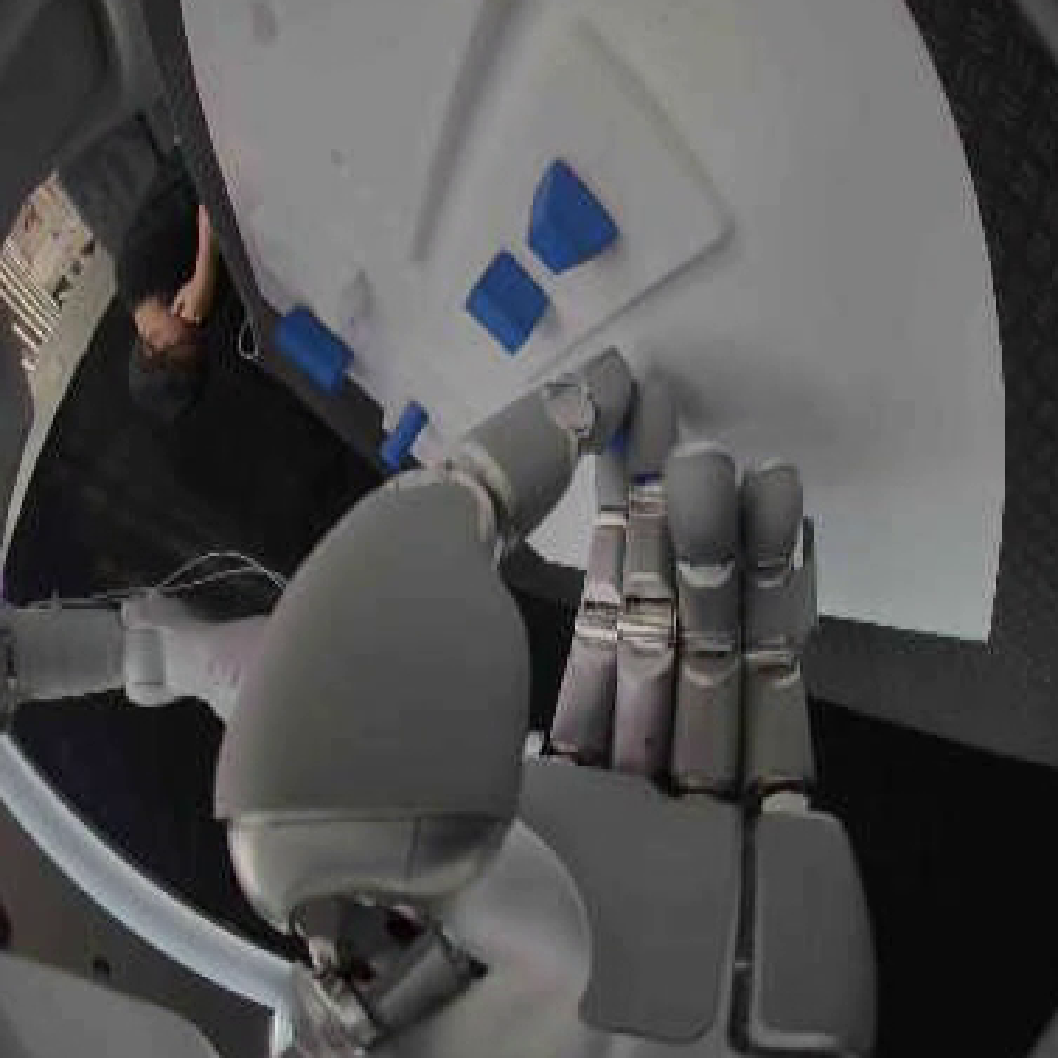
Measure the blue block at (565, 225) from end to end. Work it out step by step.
Actual size: about 1.8 cm
Edge pixels: (536, 190), (592, 257)
Apparent size = sqrt((592 - 536)^2 + (257 - 190)^2) = 87 px
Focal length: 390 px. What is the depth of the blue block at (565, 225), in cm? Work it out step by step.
Distance from the camera = focal length * actual size / apparent size = 390 * 1.8 / 87 = 8.1 cm
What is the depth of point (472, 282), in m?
0.131
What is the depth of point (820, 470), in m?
0.109
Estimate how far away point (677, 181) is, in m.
0.064
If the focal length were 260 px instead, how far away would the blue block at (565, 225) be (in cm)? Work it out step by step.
Distance from the camera = focal length * actual size / apparent size = 260 * 1.8 / 87 = 5.4 cm
